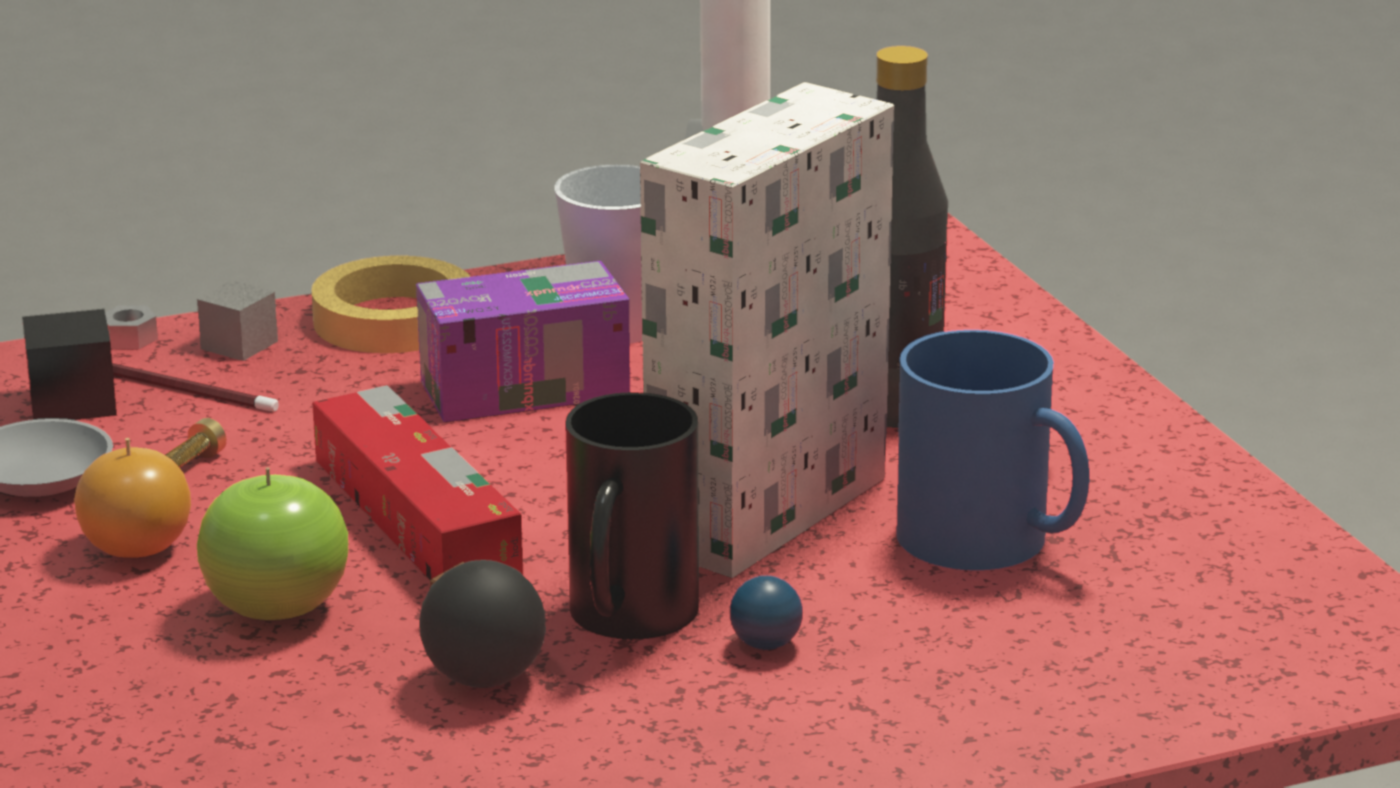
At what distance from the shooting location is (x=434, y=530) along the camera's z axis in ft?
5.889

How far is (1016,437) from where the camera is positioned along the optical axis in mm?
1798

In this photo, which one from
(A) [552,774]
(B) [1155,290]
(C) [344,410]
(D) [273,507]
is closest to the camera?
(A) [552,774]

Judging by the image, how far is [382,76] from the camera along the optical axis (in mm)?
4704

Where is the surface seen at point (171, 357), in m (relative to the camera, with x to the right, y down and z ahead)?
(-0.340, -0.023, 2.093)

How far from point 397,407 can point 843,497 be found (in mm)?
271

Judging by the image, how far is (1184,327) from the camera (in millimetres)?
3889

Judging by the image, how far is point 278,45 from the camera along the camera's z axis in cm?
482.9

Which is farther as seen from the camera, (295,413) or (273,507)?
(295,413)

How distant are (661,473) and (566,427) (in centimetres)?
5.8

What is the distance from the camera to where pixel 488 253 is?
13.466ft

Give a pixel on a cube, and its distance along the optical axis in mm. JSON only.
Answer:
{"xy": [237, 320], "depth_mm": 2076}

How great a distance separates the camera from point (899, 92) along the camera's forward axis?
191.8cm

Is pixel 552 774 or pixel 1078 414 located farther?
pixel 1078 414

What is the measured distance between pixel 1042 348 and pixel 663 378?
0.713 ft

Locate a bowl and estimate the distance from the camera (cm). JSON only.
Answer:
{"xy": [48, 455], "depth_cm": 195.5}

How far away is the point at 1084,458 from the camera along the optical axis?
178.7 centimetres

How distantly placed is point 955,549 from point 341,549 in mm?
343

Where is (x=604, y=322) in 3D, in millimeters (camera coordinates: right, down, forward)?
(-59, -44, 2008)
